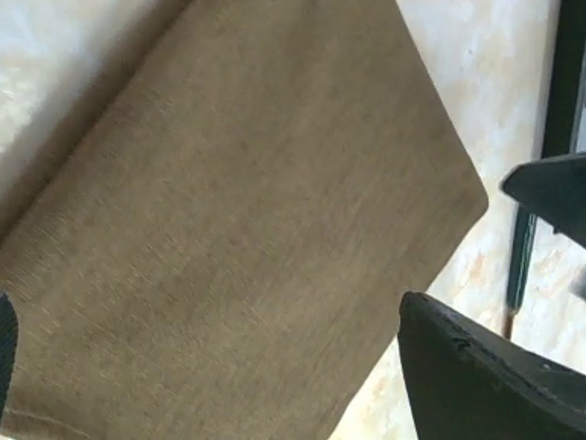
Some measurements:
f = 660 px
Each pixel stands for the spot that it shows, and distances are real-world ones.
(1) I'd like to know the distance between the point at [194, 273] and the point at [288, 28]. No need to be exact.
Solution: Roughly 0.11 m.
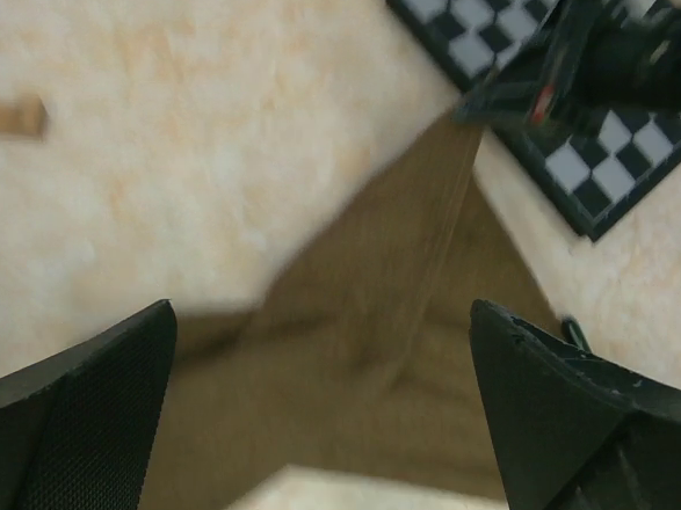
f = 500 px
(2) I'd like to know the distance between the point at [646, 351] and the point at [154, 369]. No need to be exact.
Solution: Roughly 0.48 m.
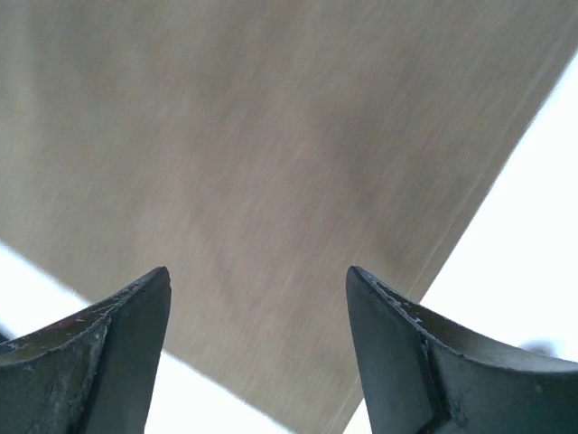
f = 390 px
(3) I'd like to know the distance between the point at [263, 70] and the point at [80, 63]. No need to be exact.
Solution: Roughly 0.14 m.
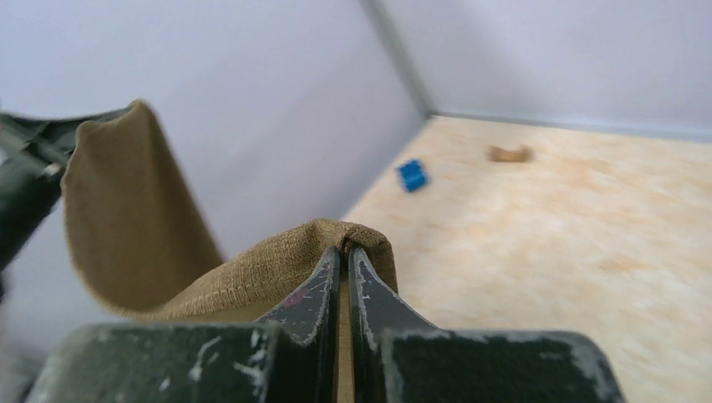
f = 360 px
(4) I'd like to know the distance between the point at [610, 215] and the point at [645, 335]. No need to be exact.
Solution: Roughly 0.19 m.
